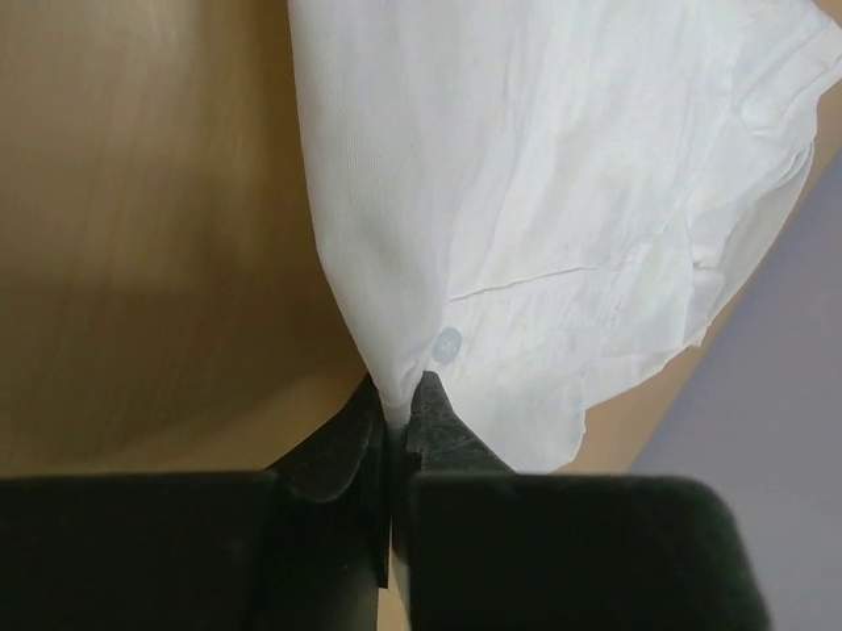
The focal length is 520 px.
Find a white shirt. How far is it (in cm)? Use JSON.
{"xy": [526, 197], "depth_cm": 17.5}
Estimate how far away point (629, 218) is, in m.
0.23
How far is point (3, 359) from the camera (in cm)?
9.1
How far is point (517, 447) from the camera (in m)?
0.27
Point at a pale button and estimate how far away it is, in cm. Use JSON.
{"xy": [446, 345], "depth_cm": 17.9}
